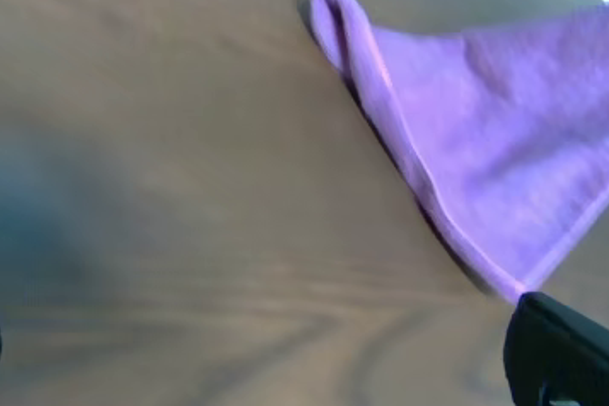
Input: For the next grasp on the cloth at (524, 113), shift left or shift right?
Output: right
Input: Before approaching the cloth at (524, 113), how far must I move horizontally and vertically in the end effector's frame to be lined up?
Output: right: 21.4 centimetres / down: 11.0 centimetres
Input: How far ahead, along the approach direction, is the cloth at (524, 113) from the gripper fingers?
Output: 31.6 centimetres
